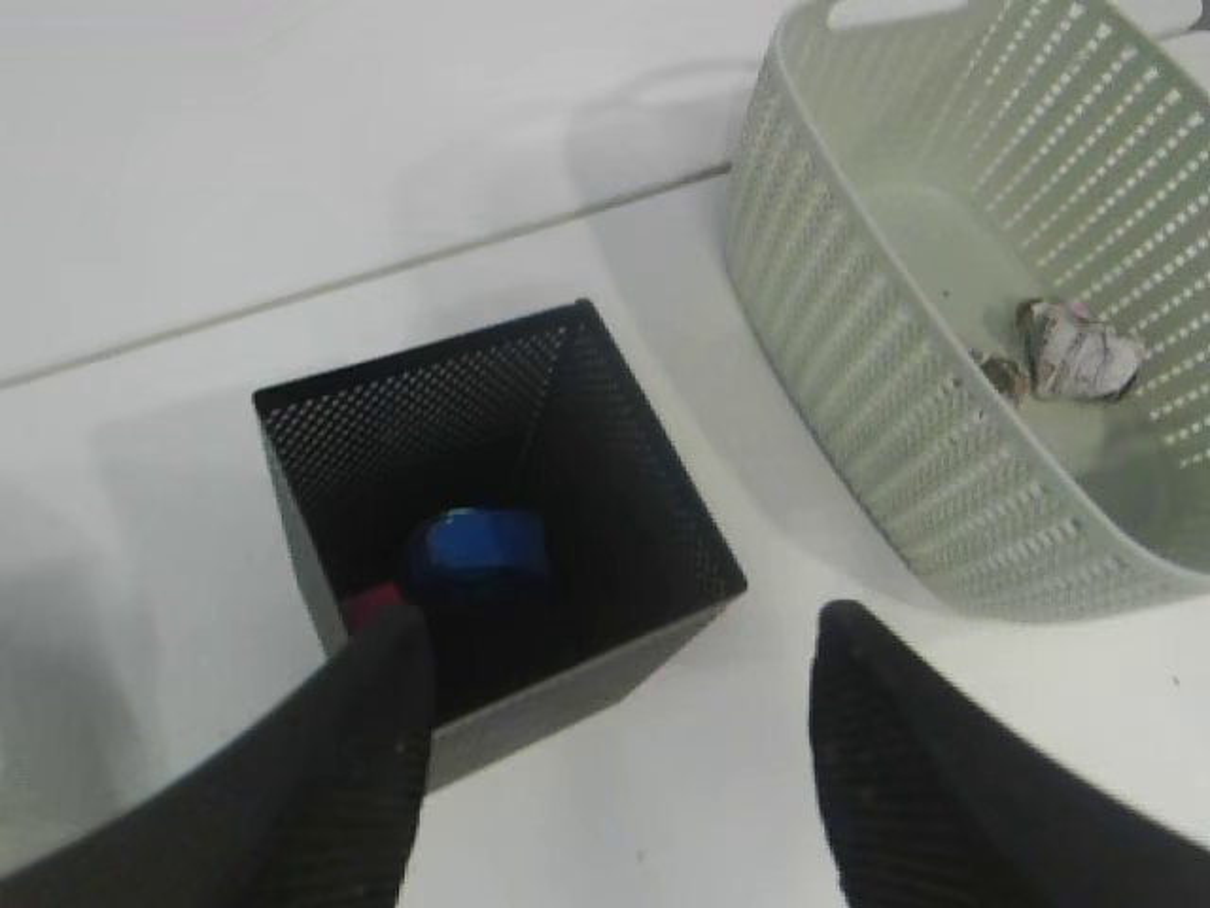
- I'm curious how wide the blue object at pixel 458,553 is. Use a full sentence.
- In reality, the blue object at pixel 458,553 is 36 mm wide.
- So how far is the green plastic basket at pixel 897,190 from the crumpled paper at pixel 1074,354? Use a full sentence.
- The green plastic basket at pixel 897,190 and the crumpled paper at pixel 1074,354 are 100 mm apart.
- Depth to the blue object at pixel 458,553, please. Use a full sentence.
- Looking through the camera, the blue object at pixel 458,553 is about 232 mm away.
